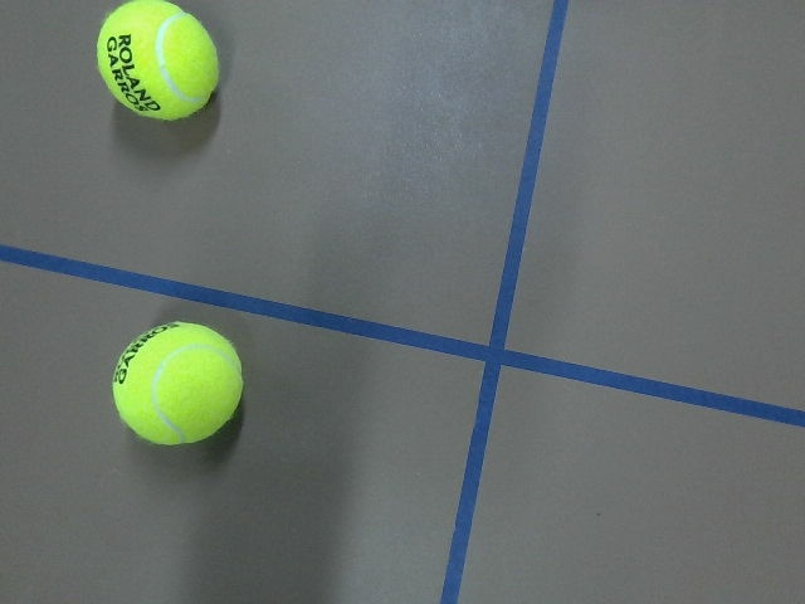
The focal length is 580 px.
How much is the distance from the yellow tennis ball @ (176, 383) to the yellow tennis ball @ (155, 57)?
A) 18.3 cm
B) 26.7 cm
A

